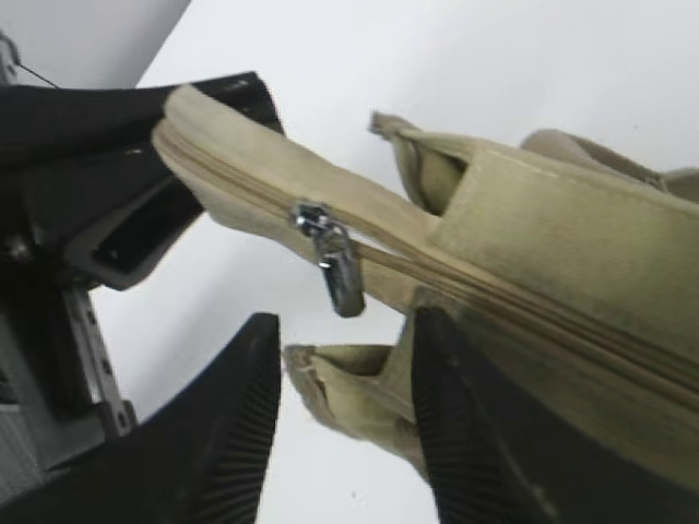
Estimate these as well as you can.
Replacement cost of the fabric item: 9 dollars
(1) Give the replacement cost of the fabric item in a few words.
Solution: 9 dollars
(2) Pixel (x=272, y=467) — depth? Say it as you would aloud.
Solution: thirty-seven centimetres
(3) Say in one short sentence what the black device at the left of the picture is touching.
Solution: It is touching the end of the tan fabric item.
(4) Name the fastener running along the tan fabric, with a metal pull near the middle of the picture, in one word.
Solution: Zipper
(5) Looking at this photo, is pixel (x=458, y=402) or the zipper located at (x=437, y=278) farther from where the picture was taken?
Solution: the zipper located at (x=437, y=278)
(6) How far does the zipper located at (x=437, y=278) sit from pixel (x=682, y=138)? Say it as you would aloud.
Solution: twenty-four centimetres
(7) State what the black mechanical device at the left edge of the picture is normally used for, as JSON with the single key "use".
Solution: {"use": "grasping objects"}
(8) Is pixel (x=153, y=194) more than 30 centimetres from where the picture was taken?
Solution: no
